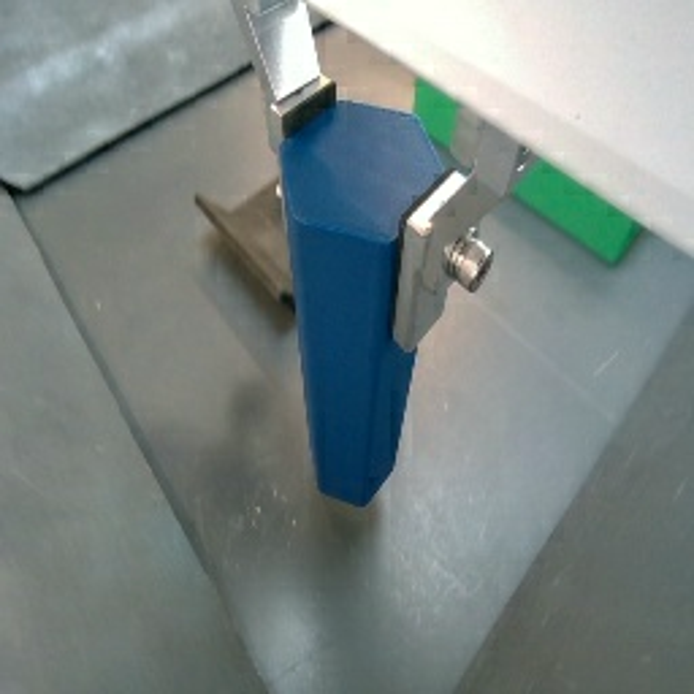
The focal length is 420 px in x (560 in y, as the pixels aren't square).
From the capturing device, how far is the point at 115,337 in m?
0.340

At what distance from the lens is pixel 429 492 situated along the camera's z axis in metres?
0.271

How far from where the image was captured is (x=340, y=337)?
0.466 feet

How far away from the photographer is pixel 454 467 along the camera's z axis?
27.8cm

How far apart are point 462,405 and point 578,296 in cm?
13.0

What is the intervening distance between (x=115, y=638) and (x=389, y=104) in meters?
0.454

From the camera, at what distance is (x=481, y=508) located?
26.5 centimetres

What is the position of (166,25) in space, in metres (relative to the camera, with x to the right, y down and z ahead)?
(-0.201, -0.280, 0.487)

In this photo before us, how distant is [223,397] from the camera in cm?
31.0

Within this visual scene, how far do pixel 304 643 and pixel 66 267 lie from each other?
0.325 m

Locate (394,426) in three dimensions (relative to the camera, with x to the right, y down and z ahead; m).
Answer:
(0.026, 0.028, 0.200)

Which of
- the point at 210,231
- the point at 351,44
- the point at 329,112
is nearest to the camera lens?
the point at 329,112

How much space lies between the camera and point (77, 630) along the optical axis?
0.186m

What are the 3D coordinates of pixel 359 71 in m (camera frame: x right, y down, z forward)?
(0.025, -0.254, 0.518)

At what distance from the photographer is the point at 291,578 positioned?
0.250 m

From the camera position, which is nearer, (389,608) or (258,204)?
(389,608)

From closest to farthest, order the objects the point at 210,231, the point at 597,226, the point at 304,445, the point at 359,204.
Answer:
1. the point at 359,204
2. the point at 304,445
3. the point at 597,226
4. the point at 210,231

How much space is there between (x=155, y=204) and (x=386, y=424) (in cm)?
33.3

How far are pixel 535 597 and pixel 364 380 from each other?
0.484 feet

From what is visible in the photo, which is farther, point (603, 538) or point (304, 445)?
point (304, 445)

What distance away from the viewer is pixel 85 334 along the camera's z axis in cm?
34.3

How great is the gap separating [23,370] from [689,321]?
0.473 meters

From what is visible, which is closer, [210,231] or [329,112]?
[329,112]
